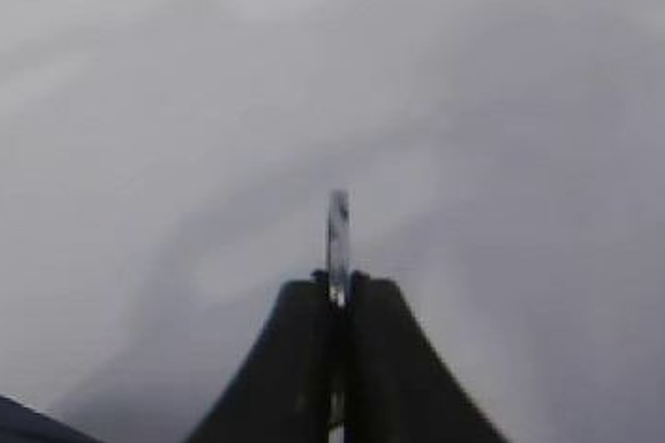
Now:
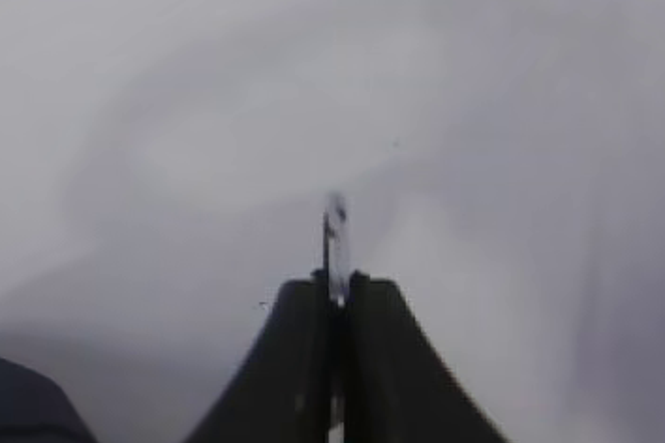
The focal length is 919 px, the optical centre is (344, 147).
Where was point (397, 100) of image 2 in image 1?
[404, 227]
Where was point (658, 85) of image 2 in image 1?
[624, 222]
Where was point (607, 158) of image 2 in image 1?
[581, 283]
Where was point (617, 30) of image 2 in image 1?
[590, 175]
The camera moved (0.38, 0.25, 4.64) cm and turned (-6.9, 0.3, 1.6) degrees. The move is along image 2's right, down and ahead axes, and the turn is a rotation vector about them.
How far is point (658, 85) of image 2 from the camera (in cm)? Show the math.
In image 1: (624, 222)
Lens distortion: small
With the camera's turn undone = (624, 222) rotated by (6.9, -0.3, -1.6) degrees = (619, 103)
Parallax in x = 619 - 658 = -39 px
Pixels from centre = 619 - 344 = 275 px
Depth = (focal length × move right - pixels from centre × move ahead) / parallax = (919 × 0.38 - 275 × 4.64) / (-39) = (349.22 - 1276) / (-39) = -926.78 / (-39) = 23.8 cm
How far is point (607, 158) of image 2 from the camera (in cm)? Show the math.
In image 1: (581, 283)
Lens distortion: small
With the camera's turn undone = (581, 283) rotated by (6.9, -0.3, -1.6) degrees = (576, 165)
Parallax in x = 576 - 607 = -31 px
Pixels from centre = 576 - 344 = 232 px
Depth = (focal length × move right - pixels from centre × move ahead) / parallax = (919 × 0.38 - 232 × 4.64) / (-31) = (349.22 - 1076.48) / (-31) = -727.26 / (-31) = 23.5 cm
